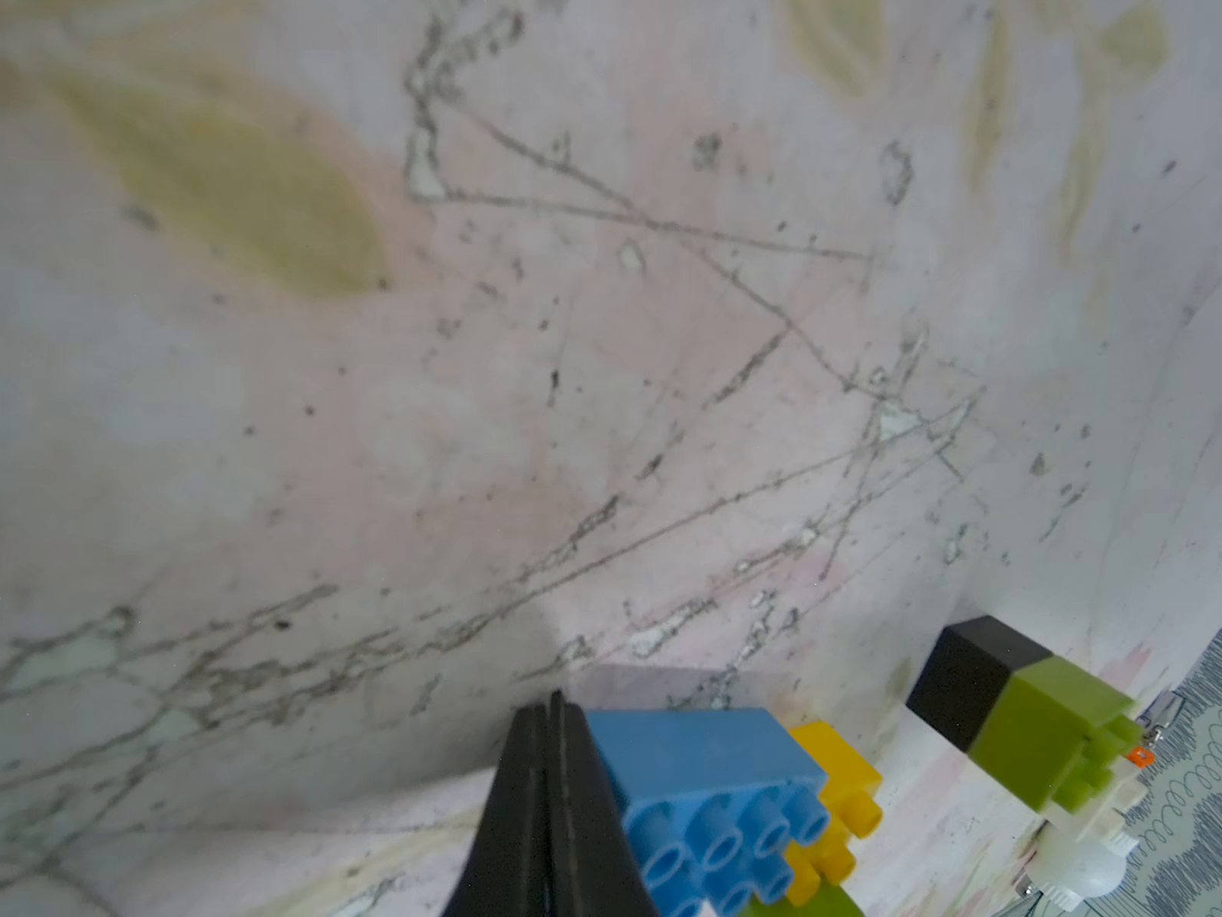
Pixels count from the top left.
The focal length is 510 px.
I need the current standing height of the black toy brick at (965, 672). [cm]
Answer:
1.5 centimetres
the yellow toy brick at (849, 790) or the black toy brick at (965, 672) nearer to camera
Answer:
the yellow toy brick
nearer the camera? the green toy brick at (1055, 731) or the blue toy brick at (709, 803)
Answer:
the blue toy brick
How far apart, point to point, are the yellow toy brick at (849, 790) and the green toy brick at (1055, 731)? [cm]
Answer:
6.7 centimetres
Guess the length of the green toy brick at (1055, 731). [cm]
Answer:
4.0 centimetres
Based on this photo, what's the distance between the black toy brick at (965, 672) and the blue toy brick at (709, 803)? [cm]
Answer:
12.2 centimetres
